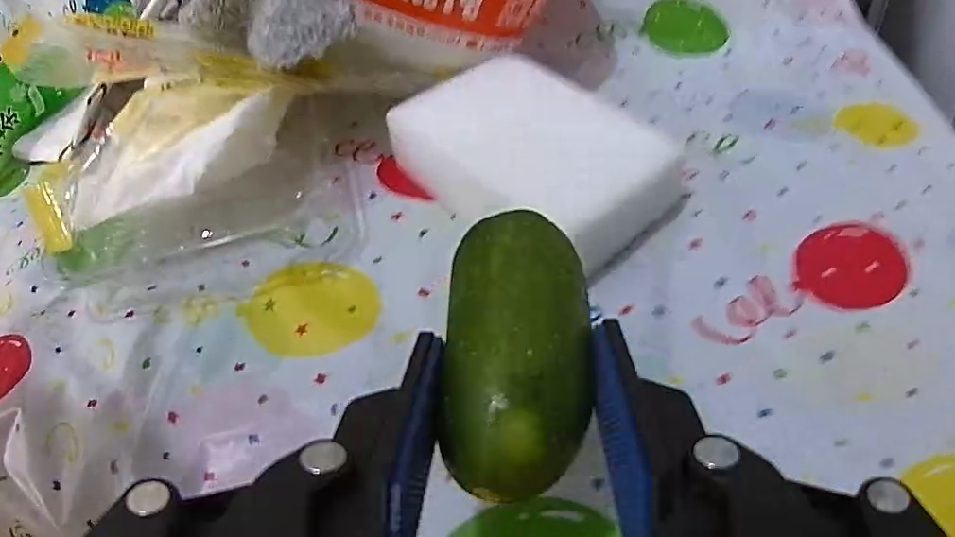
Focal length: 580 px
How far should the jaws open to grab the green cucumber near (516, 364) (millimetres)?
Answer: Around 28mm
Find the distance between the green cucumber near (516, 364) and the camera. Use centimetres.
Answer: Around 10.0cm
